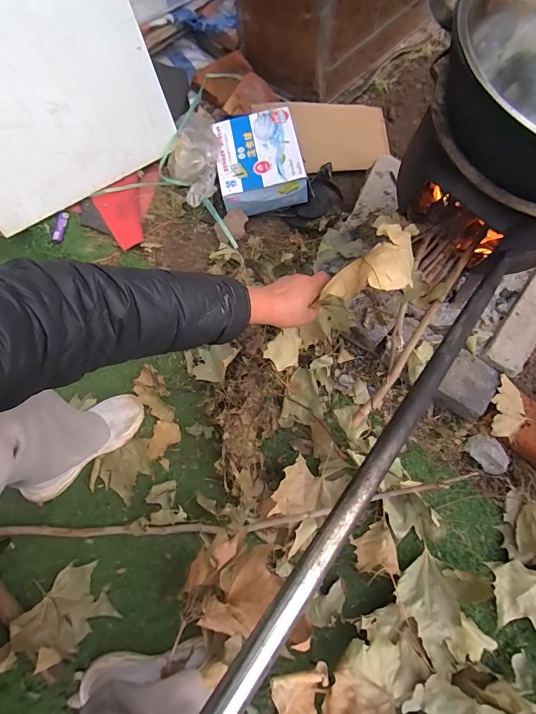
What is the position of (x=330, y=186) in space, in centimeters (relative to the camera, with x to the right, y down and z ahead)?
(15.9, -43.2, 95.1)

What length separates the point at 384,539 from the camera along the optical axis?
2.138ft

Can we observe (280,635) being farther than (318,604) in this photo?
No

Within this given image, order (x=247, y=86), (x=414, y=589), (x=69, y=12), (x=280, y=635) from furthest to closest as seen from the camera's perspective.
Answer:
1. (x=247, y=86)
2. (x=69, y=12)
3. (x=414, y=589)
4. (x=280, y=635)

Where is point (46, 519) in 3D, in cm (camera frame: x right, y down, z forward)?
(-43.2, 31.7, 73.3)

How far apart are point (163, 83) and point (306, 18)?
417 millimetres

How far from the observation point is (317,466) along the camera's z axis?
742 mm

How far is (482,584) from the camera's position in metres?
0.625

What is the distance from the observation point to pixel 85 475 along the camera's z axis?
77.2cm

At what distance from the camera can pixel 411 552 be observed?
0.697 meters

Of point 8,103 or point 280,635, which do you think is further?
point 8,103

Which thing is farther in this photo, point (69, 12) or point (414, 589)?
point (69, 12)

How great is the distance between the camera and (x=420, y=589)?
629 mm

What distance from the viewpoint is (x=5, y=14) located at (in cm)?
67.4

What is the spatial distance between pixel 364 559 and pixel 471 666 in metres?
0.230

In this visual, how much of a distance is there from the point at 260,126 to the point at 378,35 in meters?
0.492

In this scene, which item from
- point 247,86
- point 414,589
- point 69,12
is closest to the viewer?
point 414,589

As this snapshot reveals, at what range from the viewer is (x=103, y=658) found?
657 millimetres

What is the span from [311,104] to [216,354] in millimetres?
741

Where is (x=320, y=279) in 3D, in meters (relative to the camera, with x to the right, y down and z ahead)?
(0.078, -0.116, 0.562)

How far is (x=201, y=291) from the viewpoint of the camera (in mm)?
425

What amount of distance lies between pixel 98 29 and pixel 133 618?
3.725 ft

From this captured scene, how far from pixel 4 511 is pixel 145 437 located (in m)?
0.291
